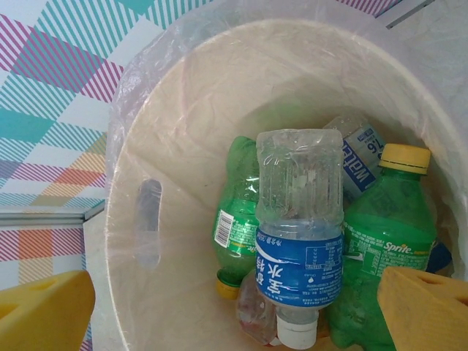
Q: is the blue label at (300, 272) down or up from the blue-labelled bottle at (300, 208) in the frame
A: Down.
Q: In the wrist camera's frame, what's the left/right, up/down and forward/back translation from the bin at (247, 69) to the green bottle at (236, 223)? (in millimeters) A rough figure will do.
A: 8 millimetres left / 126 millimetres down / 29 millimetres forward.
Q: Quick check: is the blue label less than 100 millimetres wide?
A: Yes.
